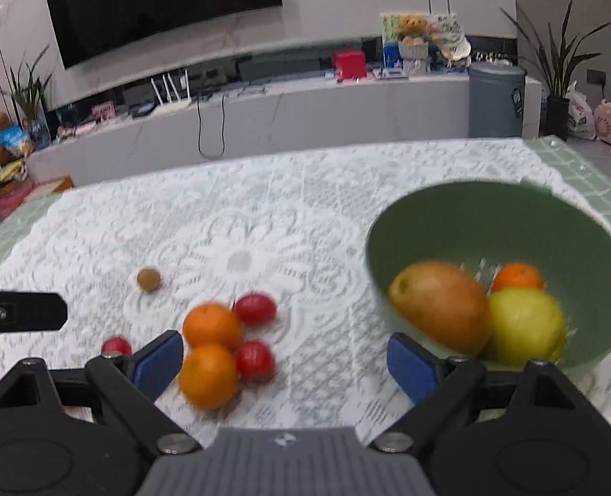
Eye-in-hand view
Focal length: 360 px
The picture puts the mango near 440,307 at a depth of 7.6 in.
The brown fruit near 149,280 sits 14.0 in from the camera.
Straight-line distance, the brown fruit near 149,280 to the lemon near 526,327: 13.3 in.
The lemon near 526,327 has a depth from the camera of 7.7 in.
The green bowl near 440,213 and the small orange near 517,276 differ in depth, and the closer of them is the small orange.
